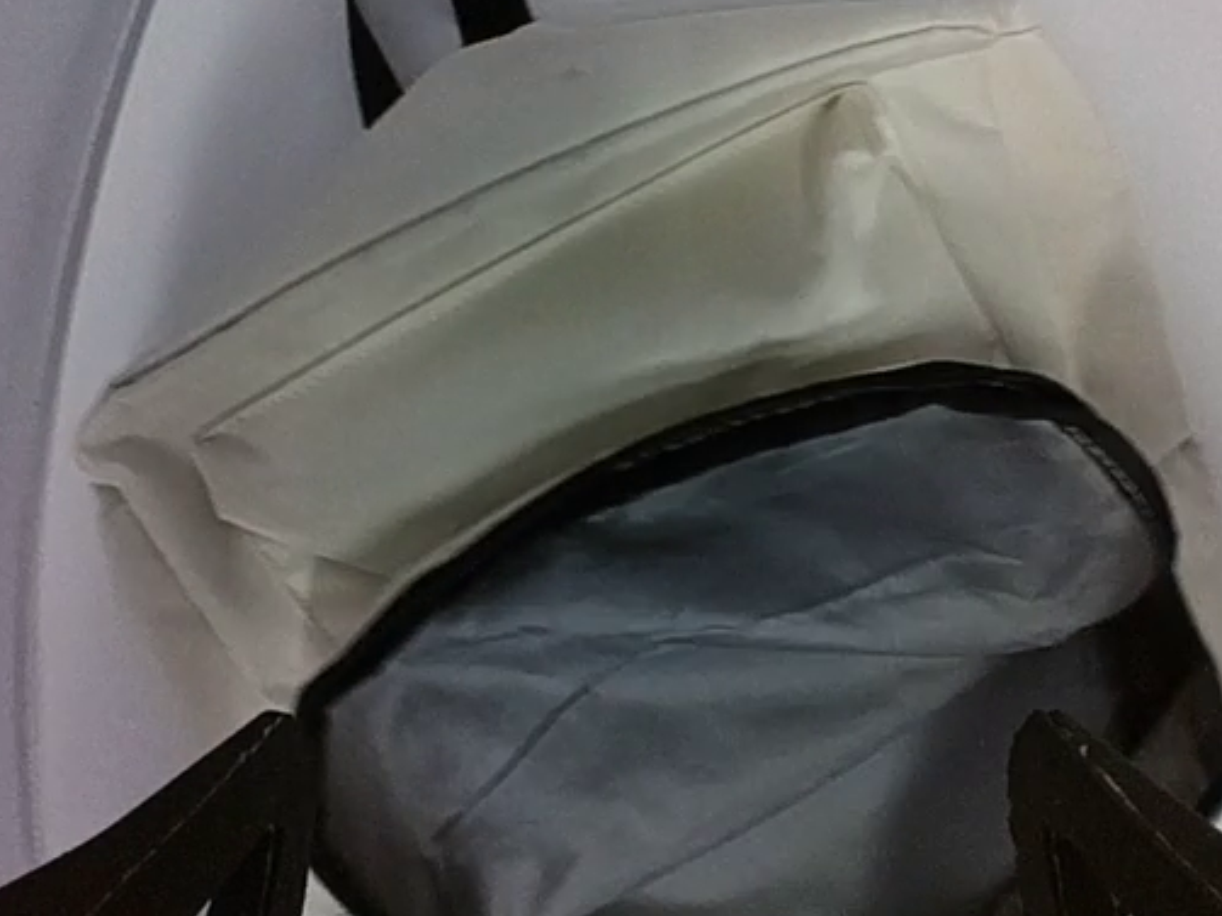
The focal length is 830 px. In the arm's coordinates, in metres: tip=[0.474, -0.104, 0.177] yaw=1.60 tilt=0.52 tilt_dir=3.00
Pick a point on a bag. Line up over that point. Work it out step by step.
Bag: pixel (662, 492)
Going straight down, the gripper lands at: (631, 576)
Error right in the image ~ 0.008 m
Error up in the image ~ 0.023 m
Image right, in the arm's axes = (cos(yaw), sin(yaw)) = (cos(1.60), sin(1.60)) = (-0.029, 1.000)
Image up, in the arm's axes = (-sin(yaw), cos(yaw)) = (-1.000, -0.029)
Move = error right * image right + error up * image up = 0.008 * (-0.029, 1.000) + 0.023 * (-1.000, -0.029) = (-0.023, 0.007) m
New position = tip + move = (0.474, -0.104) + (-0.023, 0.007) = (0.451, -0.097) m
Distance to move = sqrt((-0.023)**2 + 0.007**2) = 0.024 m
Lined up already (within 0.02 m)? 0.024 >= 0.02, so no
